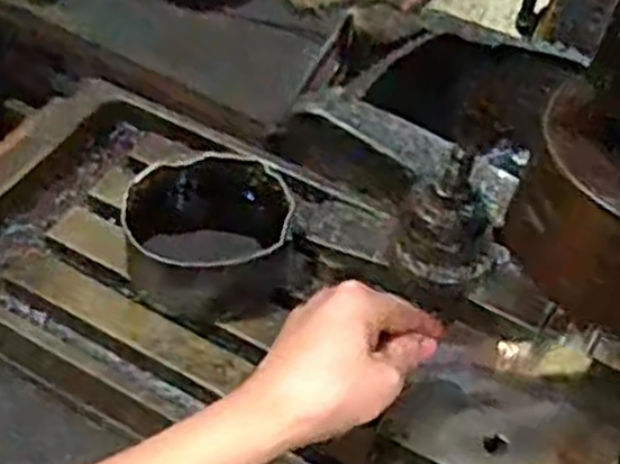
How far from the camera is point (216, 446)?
390 mm

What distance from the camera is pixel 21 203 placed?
64.7 centimetres

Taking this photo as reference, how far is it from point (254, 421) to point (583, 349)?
0.232 m

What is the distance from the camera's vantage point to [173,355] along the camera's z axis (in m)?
0.551

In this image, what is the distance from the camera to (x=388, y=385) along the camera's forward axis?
0.434m

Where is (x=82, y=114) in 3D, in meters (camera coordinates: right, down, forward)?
(-0.184, -0.094, 0.706)

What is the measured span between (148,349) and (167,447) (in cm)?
16.7

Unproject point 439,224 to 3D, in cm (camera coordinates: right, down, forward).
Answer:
(7.4, -0.4, 52.6)

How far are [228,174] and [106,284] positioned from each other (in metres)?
0.112

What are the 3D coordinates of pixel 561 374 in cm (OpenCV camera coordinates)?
(14.5, 8.4, 52.9)

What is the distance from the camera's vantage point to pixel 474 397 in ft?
1.722

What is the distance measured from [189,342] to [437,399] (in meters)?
0.159

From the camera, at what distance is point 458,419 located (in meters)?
0.527

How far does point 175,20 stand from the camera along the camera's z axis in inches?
65.29

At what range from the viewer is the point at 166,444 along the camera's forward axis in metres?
0.388

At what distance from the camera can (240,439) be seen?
1.296 ft
